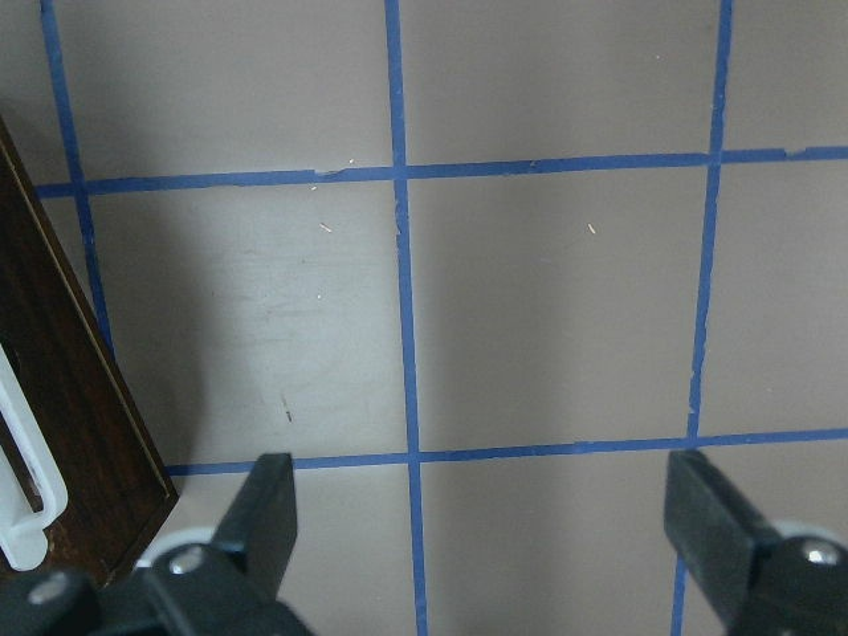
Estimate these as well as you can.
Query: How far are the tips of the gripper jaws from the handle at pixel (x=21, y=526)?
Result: Close to 316mm.
